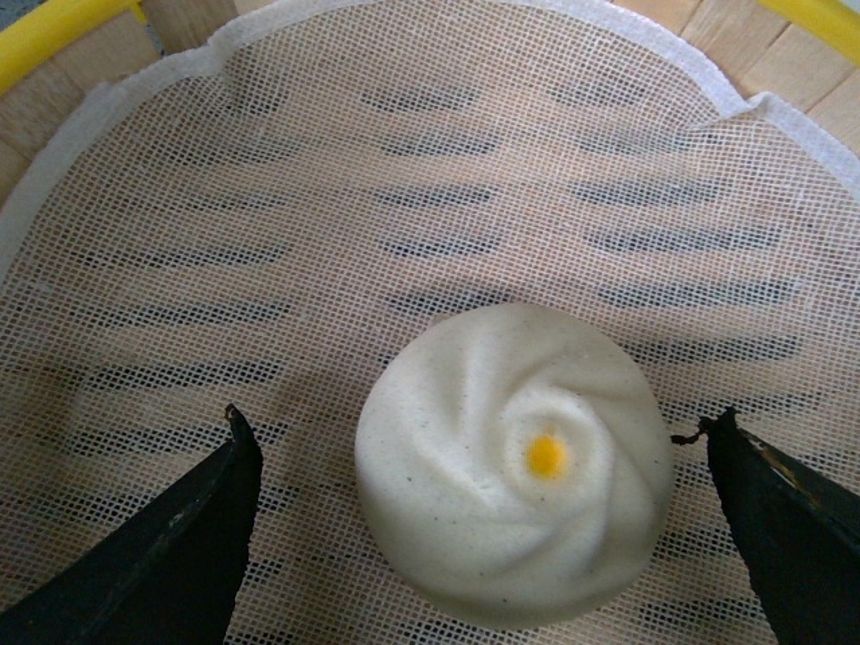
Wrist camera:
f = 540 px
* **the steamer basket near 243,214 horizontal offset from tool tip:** 5.1 cm to the left
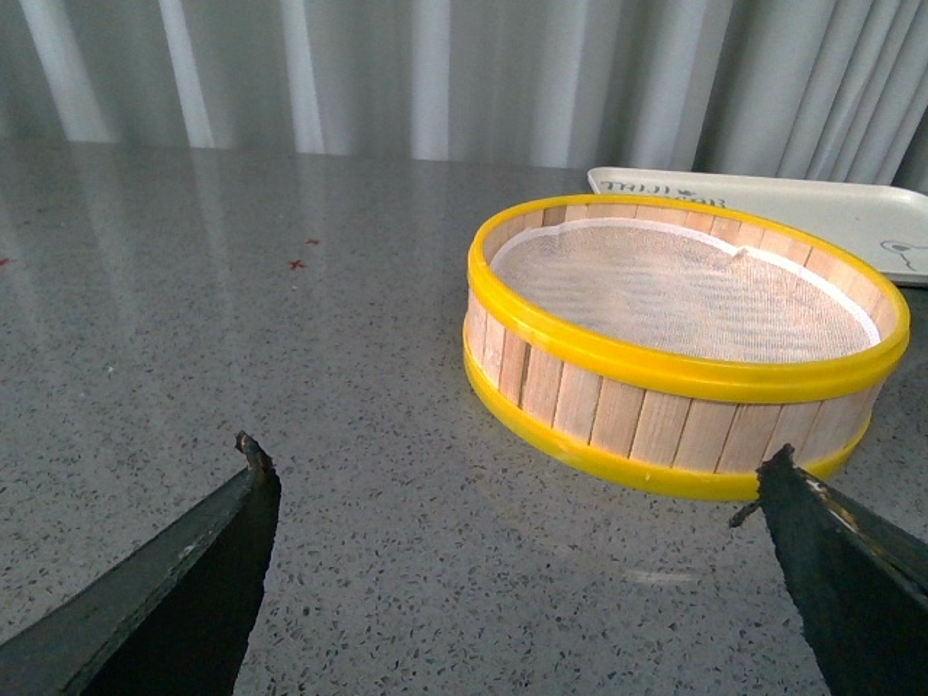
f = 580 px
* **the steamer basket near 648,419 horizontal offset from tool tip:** 6.7 cm to the right
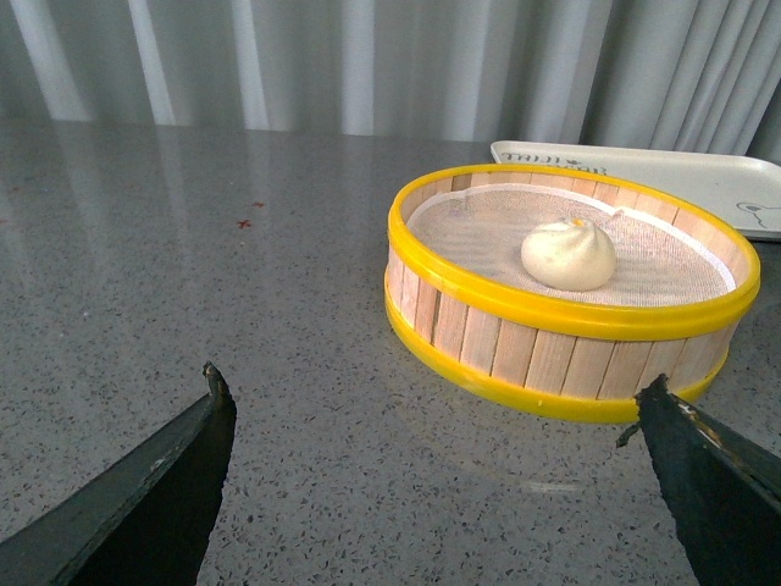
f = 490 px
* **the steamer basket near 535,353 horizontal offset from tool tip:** 6.2 cm to the right
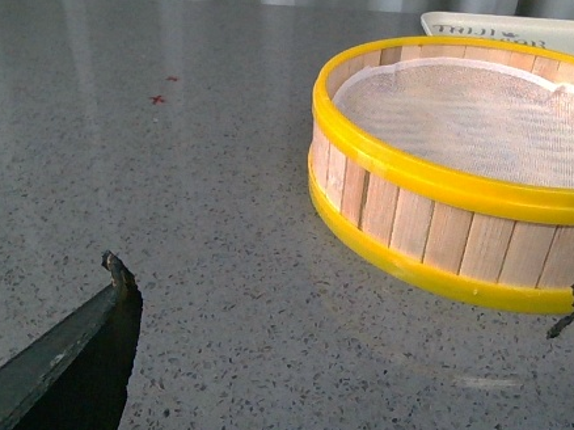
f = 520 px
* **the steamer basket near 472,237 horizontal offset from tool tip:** 6.6 cm to the right
